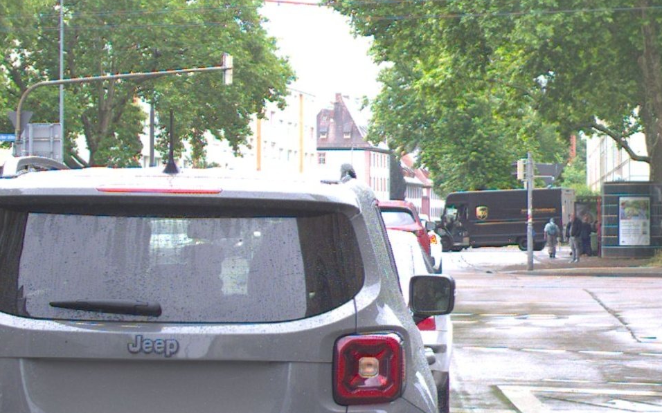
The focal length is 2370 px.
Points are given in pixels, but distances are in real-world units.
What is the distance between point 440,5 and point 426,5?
3.36 metres

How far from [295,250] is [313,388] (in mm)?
411

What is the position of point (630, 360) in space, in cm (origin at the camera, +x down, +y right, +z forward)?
(166, 325, 2562)

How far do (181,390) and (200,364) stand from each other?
0.10 meters

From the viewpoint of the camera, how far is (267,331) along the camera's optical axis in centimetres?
692

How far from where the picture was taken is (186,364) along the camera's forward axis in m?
7.09

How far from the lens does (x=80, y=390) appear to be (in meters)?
7.11

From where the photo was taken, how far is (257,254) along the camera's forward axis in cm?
723

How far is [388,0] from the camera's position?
67.4 metres

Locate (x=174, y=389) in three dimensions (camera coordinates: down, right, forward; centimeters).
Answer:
(54, -47, 707)

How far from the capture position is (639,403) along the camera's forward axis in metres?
19.9

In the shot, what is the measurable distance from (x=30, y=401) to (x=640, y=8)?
225ft

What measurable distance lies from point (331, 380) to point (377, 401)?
0.19m

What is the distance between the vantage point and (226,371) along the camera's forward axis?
7016 millimetres

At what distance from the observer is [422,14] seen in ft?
233

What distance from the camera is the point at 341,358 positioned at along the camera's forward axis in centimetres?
712

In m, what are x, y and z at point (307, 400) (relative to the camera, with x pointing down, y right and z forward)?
(0.58, -0.07, 7.10)

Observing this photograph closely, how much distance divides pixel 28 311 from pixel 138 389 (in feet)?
1.34
